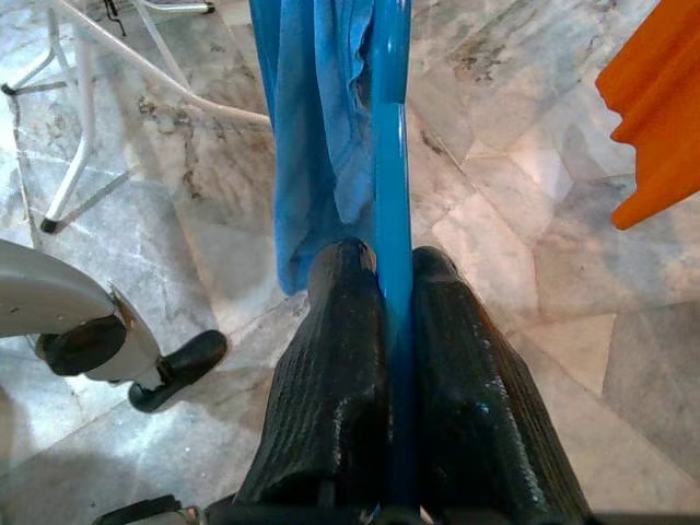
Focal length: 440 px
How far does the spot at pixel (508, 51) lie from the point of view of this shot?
It's 106 cm away.

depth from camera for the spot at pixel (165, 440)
The depth is 70 cm.

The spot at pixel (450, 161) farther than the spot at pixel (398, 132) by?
84 cm.

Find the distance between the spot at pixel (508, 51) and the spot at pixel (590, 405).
Approximately 82 cm.

